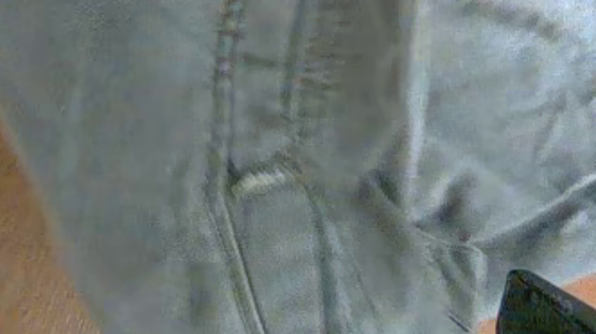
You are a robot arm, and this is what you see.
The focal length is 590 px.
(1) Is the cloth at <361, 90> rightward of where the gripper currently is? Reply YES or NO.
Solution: YES
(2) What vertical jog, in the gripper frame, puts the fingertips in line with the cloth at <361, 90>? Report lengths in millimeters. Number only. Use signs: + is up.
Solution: -30
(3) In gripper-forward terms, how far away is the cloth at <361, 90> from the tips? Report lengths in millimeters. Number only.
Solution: 144
